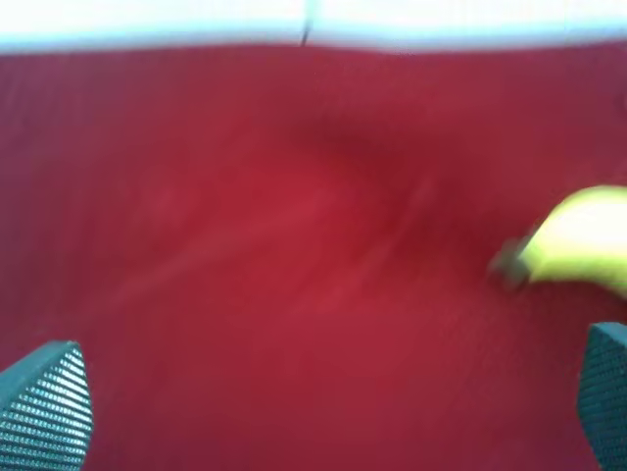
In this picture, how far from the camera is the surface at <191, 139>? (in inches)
21.8 inches
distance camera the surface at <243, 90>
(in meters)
0.603 meters
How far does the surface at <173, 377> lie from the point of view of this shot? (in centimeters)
41.0 centimeters
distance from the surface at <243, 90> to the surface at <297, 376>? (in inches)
12.3 inches
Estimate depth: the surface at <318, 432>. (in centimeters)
39.2 centimeters
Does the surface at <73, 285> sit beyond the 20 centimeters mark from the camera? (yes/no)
yes
